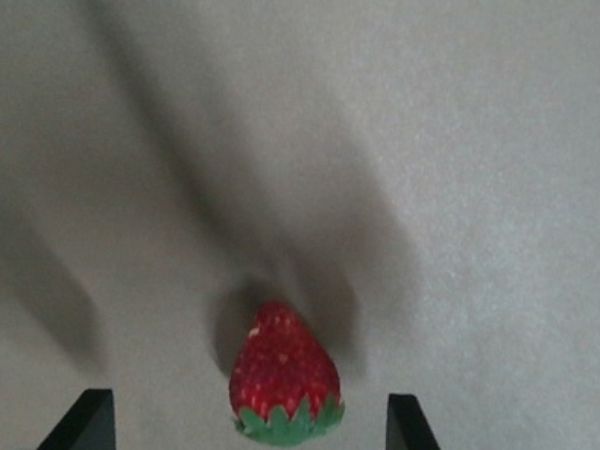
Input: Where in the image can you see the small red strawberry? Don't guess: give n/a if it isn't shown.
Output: [284, 374]
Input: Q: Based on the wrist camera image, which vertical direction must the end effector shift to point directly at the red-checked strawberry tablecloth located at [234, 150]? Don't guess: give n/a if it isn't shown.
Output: n/a
